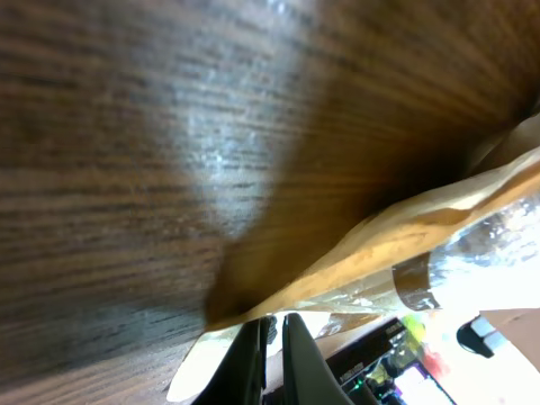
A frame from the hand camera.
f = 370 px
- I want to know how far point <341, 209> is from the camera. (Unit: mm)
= 71
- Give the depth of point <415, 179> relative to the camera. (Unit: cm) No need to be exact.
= 8
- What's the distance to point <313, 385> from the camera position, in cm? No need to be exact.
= 6
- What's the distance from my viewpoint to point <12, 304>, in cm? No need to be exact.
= 4
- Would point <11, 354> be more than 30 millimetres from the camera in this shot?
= yes
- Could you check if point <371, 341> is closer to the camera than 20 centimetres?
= no
